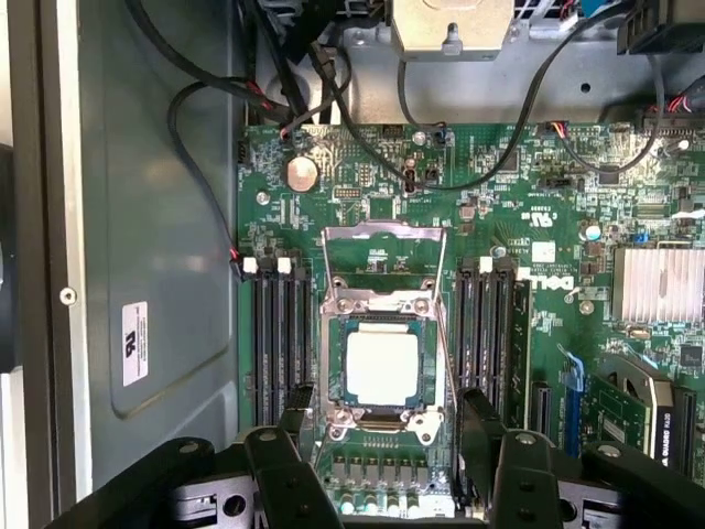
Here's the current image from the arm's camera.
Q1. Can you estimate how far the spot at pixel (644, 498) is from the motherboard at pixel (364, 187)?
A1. 211 mm

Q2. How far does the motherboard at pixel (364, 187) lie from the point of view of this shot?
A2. 264 mm

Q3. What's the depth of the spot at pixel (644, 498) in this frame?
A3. 82 mm

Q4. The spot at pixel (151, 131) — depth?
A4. 174 mm

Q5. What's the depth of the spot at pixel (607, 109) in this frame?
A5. 264 mm

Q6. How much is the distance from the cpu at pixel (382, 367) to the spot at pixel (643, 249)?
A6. 165 mm

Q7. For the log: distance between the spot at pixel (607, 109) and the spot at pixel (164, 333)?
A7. 280 mm

